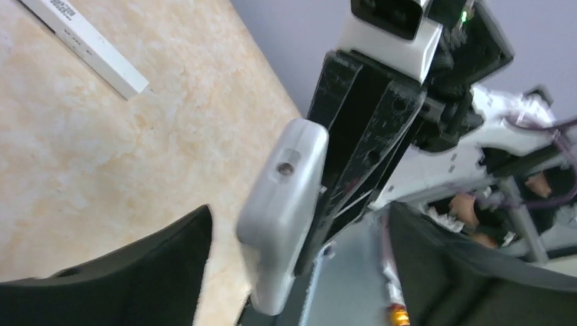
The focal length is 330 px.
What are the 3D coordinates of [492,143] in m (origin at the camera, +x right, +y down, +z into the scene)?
(0.265, -0.026, 0.416)

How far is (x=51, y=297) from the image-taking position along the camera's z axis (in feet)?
0.175

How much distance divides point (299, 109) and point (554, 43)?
584mm

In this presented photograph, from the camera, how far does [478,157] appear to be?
497 millimetres

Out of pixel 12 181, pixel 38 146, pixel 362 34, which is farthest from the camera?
pixel 38 146

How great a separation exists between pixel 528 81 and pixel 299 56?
527 mm

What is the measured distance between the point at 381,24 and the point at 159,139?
353 mm

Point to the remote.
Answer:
(280, 214)

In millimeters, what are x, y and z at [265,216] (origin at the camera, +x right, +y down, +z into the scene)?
(-7, 16, 102)

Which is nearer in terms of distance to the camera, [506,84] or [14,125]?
[14,125]

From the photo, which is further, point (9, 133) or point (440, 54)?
point (9, 133)

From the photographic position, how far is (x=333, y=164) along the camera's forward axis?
0.196 meters

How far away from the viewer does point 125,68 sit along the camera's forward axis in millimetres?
414

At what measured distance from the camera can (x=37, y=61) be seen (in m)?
0.356

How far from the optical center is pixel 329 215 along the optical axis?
19.1cm

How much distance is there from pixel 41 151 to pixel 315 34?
0.621 meters

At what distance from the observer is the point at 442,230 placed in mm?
108

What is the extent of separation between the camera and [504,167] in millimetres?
479
